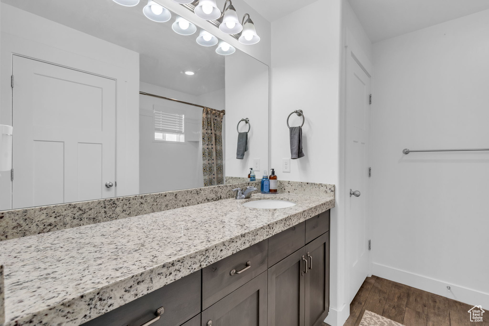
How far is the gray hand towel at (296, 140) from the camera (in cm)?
170.5
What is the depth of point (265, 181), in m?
1.838
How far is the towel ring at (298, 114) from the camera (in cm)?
176.5
